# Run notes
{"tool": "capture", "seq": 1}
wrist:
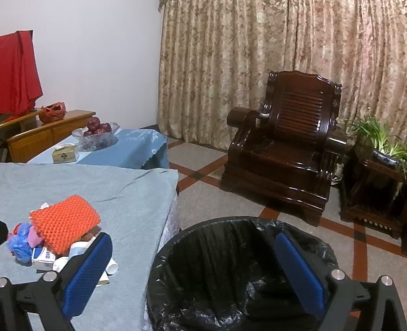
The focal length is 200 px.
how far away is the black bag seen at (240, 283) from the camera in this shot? approximately 41.2 cm
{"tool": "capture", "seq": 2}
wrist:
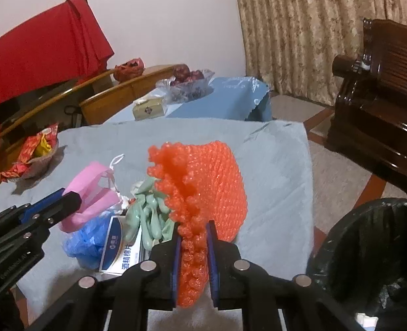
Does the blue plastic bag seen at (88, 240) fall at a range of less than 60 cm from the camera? yes
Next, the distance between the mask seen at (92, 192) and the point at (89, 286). approximately 13.8 cm
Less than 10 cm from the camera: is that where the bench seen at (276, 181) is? no
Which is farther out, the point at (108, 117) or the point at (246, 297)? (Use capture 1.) the point at (108, 117)
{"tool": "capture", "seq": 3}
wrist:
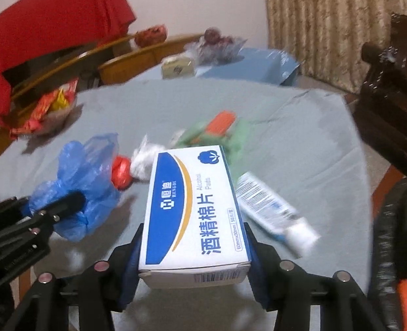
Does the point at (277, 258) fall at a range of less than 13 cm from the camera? yes
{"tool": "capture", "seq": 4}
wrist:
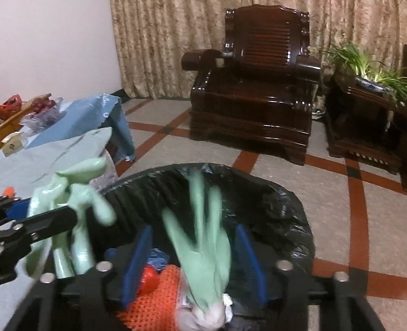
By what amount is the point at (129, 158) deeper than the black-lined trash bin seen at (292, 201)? approximately 104.8 cm
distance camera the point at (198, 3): approximately 152.6 cm
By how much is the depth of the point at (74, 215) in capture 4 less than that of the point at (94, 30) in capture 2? 90.9 cm
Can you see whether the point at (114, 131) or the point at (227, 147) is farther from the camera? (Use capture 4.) the point at (227, 147)
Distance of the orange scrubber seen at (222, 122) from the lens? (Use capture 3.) approximately 30.2 cm
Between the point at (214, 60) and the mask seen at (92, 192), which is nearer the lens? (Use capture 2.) the mask seen at (92, 192)
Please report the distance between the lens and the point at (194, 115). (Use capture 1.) approximately 249.1 cm
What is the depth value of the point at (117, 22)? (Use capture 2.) approximately 134.9 cm
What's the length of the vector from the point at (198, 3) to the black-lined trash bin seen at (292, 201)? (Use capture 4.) approximately 210.7 cm
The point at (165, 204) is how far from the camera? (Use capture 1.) approximately 49.9 cm
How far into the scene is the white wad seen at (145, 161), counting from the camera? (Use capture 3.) approximately 28.0 cm
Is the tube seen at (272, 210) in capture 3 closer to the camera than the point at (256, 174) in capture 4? yes
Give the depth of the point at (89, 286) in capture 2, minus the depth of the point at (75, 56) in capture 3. -100.4 cm
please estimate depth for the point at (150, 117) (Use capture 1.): approximately 270.8 cm
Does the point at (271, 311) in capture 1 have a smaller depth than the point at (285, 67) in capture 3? yes
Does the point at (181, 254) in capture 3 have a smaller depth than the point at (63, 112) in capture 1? yes
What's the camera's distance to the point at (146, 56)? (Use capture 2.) approximately 166.7 cm
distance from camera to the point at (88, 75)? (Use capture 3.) approximately 133.2 cm
